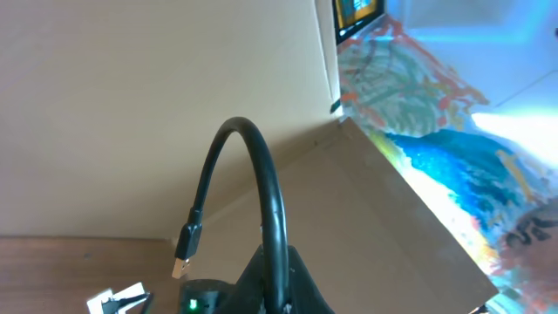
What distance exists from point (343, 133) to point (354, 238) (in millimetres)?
346

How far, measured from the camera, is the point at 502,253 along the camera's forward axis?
2076 millimetres

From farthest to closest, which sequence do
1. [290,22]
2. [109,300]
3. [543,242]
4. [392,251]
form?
[543,242] > [392,251] > [290,22] > [109,300]

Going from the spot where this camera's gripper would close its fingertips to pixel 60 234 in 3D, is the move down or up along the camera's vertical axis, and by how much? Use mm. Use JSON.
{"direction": "down", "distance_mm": 142}

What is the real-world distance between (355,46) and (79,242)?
10.043 ft

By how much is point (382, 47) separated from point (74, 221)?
304.3cm

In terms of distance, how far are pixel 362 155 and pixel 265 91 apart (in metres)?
0.454

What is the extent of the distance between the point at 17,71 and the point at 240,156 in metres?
0.508

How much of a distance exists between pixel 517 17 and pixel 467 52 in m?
0.396

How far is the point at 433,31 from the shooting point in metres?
2.766

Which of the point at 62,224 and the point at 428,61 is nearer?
the point at 62,224

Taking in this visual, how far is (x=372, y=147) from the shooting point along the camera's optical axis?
929mm

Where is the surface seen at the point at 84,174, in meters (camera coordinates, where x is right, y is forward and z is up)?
(-0.368, 0.528, -0.030)

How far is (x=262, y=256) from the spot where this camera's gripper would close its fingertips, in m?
0.019

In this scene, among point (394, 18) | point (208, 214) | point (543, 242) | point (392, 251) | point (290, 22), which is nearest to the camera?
point (290, 22)

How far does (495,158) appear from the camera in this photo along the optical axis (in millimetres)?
2239

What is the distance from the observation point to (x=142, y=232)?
85.5 cm

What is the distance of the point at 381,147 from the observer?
102.08 inches

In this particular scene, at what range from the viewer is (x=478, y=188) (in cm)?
222.5

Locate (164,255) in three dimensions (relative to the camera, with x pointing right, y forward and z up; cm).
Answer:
(-38.7, 94.4, -32.7)

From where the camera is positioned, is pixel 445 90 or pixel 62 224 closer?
pixel 62 224

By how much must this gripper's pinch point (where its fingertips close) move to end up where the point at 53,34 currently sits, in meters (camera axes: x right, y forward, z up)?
(-0.262, 0.230, 0.177)

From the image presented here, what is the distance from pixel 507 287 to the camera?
201.5 cm

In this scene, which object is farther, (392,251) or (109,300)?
(392,251)

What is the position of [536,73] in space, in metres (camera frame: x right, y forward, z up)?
(2.080, 2.263, 0.681)

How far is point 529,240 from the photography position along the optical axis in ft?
6.745

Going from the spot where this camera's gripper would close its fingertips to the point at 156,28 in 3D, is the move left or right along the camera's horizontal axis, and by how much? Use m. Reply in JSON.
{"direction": "left", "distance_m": 0.168}
